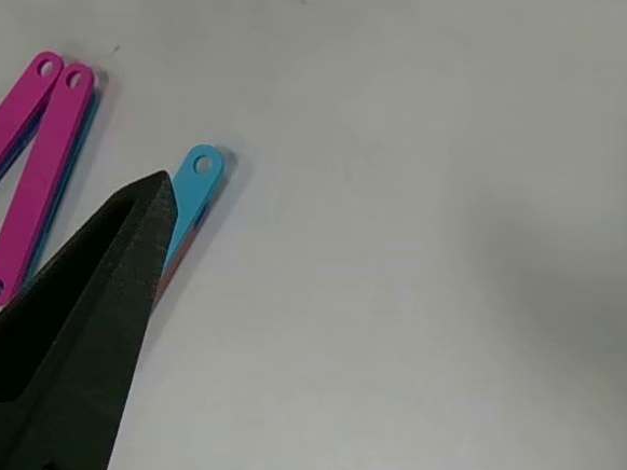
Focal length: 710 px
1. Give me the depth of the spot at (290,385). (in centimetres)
31.9 cm.
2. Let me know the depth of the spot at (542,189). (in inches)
11.9 in.
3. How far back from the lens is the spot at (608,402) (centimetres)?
27.7 cm.
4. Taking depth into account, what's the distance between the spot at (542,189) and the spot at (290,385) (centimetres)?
14.2 cm.
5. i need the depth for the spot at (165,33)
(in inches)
14.9 in.
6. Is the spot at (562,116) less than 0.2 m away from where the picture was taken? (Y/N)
N.
